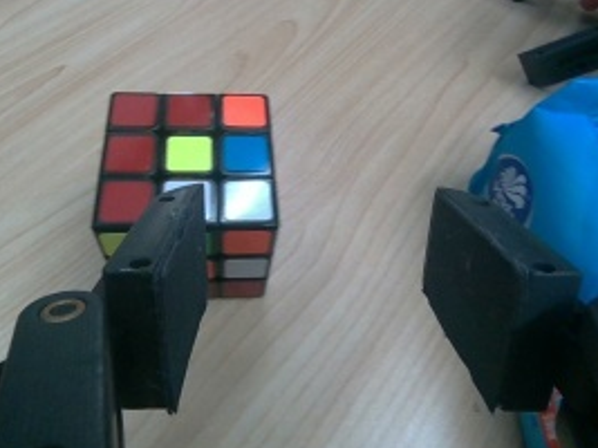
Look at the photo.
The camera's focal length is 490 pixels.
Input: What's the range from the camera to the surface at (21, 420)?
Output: about 5.1 centimetres
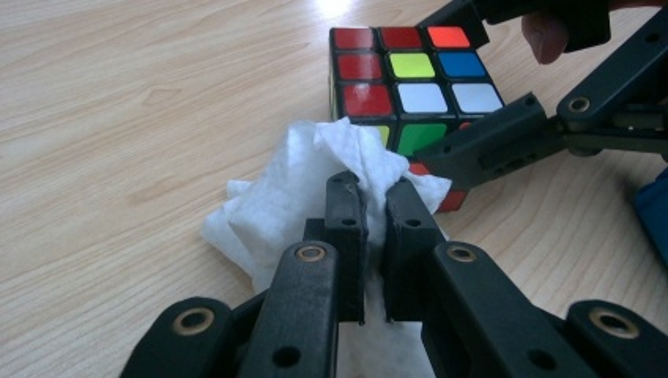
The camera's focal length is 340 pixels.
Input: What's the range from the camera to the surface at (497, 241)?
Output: about 15.4 centimetres
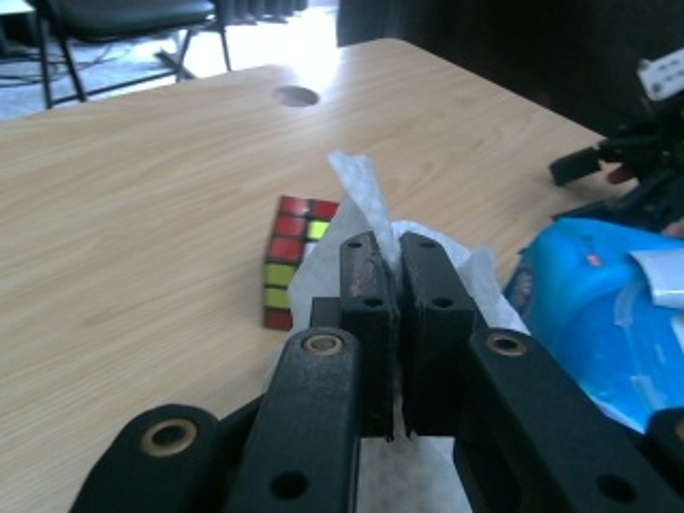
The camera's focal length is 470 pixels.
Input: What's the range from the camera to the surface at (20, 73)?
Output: about 163.3 centimetres
